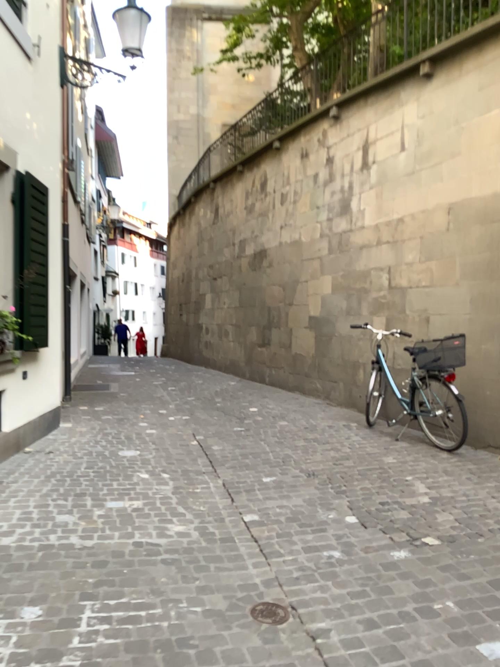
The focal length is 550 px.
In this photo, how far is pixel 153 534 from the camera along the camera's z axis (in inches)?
122

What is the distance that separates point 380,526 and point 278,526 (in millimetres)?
606

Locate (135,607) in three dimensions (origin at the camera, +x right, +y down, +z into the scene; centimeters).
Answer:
(-48, 120, 233)

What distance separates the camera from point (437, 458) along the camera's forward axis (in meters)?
4.62

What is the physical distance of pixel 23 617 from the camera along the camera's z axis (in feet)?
7.26

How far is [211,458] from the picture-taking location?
475 centimetres

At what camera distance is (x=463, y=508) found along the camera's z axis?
11.6 feet

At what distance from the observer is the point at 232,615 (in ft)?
7.65

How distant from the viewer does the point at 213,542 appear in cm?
307

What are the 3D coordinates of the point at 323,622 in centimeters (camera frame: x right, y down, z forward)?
(31, 125, 230)

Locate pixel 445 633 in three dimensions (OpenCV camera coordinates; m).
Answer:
(0.79, 1.24, 2.21)

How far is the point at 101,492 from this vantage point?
3.73m

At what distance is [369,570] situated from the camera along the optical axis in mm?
2729

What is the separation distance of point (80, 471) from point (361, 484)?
2109 millimetres
